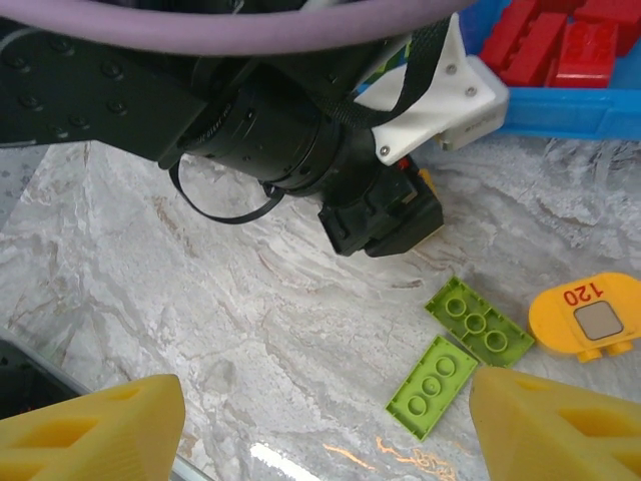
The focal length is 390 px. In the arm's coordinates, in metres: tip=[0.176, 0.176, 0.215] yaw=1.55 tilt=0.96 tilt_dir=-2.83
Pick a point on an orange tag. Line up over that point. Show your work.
Orange tag: at (591, 316)
Going straight down, the gripper lands at: (455, 410)
Error right in the picture ≈ 0.086 m
Error up in the picture ≈ 0.045 m
Picture right, in the arm's axes = (cos(yaw), sin(yaw)) = (cos(1.55), sin(1.55)) = (0.021, 1.000)
Picture up, in the arm's axes = (-sin(yaw), cos(yaw)) = (-1.000, 0.021)
Move = error right × picture right + error up × picture up = 0.086 × (0.021, 1.000) + 0.045 × (-1.000, 0.021) = (-0.043, 0.087) m
New position = tip + move = (0.176, 0.176) + (-0.043, 0.087) = (0.133, 0.263) m
Distance to move = √((-0.043)² + 0.087²) = 0.097 m
Lined up to begin with (within 0.02 m)? 0.097 ≥ 0.02, so no
